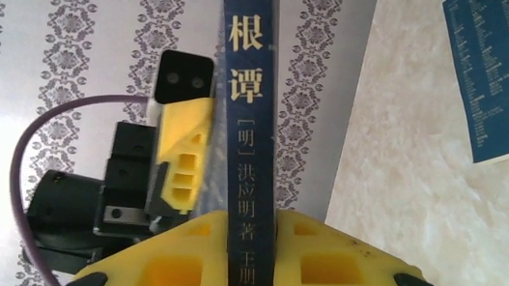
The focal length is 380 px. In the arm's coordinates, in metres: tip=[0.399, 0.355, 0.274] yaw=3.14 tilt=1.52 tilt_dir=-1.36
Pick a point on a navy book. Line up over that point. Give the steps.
Navy book: pixel (502, 16)
Going straight down, the gripper lands: right of the image
Error right in the image: about -0.016 m
Error up in the image: about 0.255 m
Image right, in the arm's axes = (cos(yaw), sin(yaw)) = (cos(3.14), sin(3.14)) = (-1.000, 0.002)
Image up, in the arm's axes = (-sin(yaw), cos(yaw)) = (-0.002, -1.000)
Move = error right * image right + error up * image up = -0.016 * (-1.000, 0.002) + 0.255 * (-0.002, -1.000) = (0.015, -0.255) m
Goal = tip + move = (0.399, 0.355) + (0.015, -0.255) = (0.414, 0.100) m
Length of the move = sqrt(0.015^2 + (-0.255)^2) = 0.255 m
Already lined up (within 0.02 m)? 0.255 >= 0.02, so no
